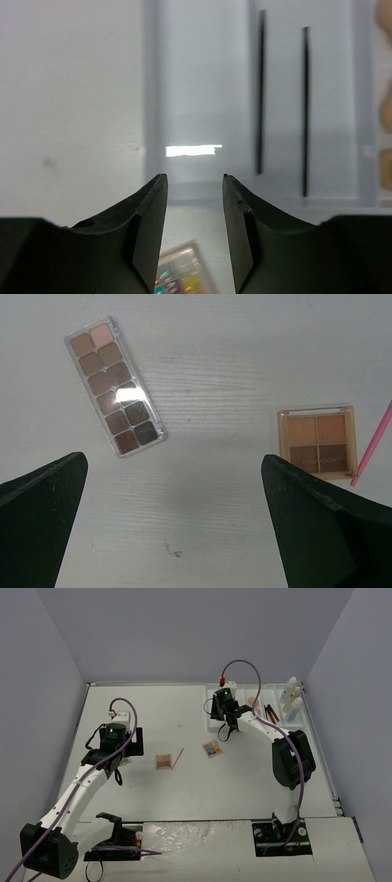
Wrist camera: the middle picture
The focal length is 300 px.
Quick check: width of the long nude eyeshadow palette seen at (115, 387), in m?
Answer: 0.054 m
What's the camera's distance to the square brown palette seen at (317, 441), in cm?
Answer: 27.4 cm
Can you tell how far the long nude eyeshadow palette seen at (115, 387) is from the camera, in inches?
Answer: 11.3 in
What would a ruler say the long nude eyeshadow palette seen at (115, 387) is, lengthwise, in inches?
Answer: 5.2 in
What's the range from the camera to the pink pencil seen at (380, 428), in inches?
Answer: 10.8 in
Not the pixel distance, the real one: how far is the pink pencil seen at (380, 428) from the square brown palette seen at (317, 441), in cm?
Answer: 6.2 cm
